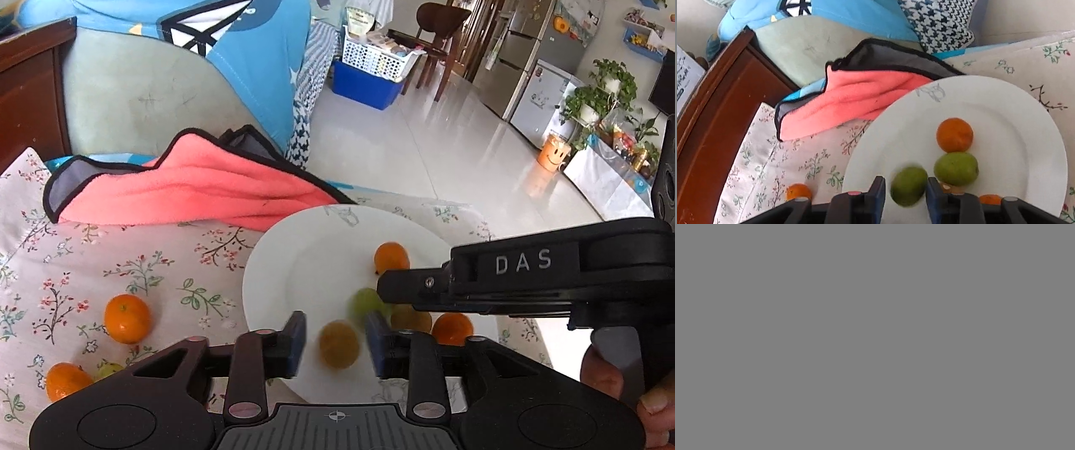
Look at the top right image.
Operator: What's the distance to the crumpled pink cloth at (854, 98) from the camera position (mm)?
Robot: 312 millimetres
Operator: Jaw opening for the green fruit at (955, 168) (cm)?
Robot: 3.5 centimetres
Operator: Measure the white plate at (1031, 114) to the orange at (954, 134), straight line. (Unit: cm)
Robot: 6.9 centimetres
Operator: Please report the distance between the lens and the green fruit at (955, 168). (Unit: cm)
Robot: 17.9 centimetres
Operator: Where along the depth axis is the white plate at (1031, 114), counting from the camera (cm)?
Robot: 18.5 centimetres
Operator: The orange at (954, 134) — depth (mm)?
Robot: 196 millimetres
